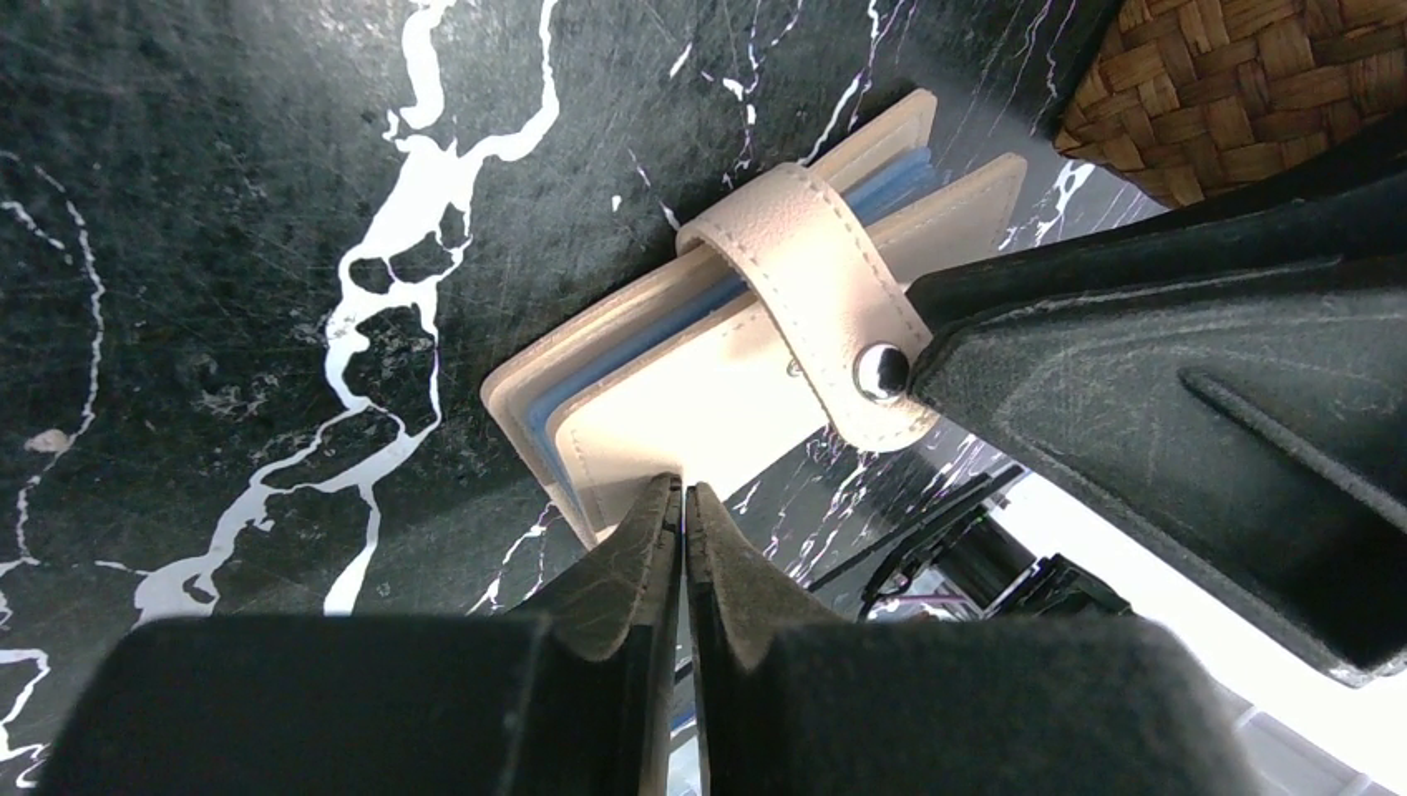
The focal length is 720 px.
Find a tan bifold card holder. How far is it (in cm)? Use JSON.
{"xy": [696, 373], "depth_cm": 12.7}
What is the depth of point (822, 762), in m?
0.030
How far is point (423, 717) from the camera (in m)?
0.031
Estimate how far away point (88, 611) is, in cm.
9.6
